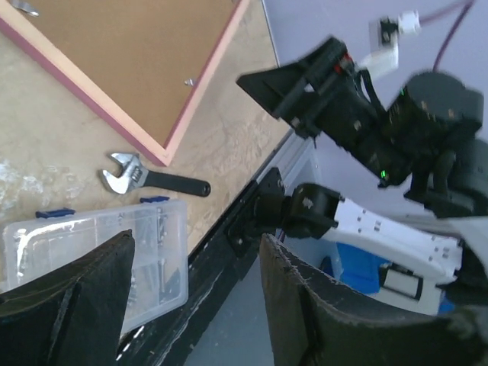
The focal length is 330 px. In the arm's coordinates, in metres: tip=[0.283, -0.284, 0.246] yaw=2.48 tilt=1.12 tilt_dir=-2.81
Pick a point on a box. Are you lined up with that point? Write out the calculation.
Box: at (44, 242)
Going straight down, the gripper lands at: (14, 213)
Error right in the image: about 0.010 m
Error up in the image: about -0.023 m
Image right, in the arm's axes = (cos(yaw), sin(yaw)) = (cos(2.48), sin(2.48)) = (-0.789, 0.614)
Image up, in the arm's axes = (-sin(yaw), cos(yaw)) = (-0.614, -0.789)
Move = error right * image right + error up * image up = 0.010 * (-0.789, 0.614) + (-0.023) * (-0.614, -0.789) = (0.006, 0.024) m
Goal = tip + move = (0.283, -0.284) + (0.006, 0.024) = (0.289, -0.260) m
Distance to move = sqrt(0.006^2 + 0.024^2) = 0.025 m
Lined up (within 0.02 m)? 0.025 >= 0.02, so no
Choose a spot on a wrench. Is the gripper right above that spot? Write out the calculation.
Wrench: at (136, 177)
Going straight down, the gripper lands at: (14, 213)
Error right in the image: about 0.131 m
Error up in the image: about 0.037 m
Image right, in the arm's axes = (cos(yaw), sin(yaw)) = (cos(2.48), sin(2.48)) = (-0.789, 0.614)
Image up, in the arm's axes = (-sin(yaw), cos(yaw)) = (-0.614, -0.789)
Move = error right * image right + error up * image up = 0.131 * (-0.789, 0.614) + 0.037 * (-0.614, -0.789) = (-0.126, 0.051) m
Goal = tip + move = (0.283, -0.284) + (-0.126, 0.051) = (0.157, -0.233) m
Distance to move = sqrt((-0.126)^2 + 0.051^2) = 0.136 m
Lined up (within 0.02 m)? 0.136 >= 0.02, so no
